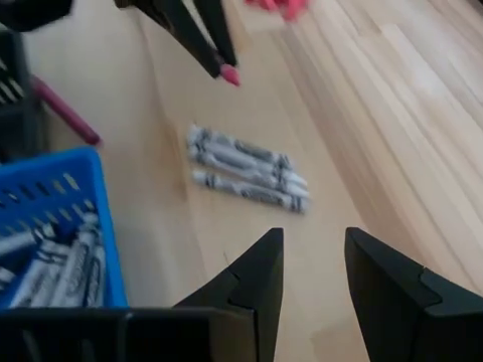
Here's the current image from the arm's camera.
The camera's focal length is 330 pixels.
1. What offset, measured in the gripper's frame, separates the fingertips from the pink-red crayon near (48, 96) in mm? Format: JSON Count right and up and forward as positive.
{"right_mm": -192, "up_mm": 31, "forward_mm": 156}
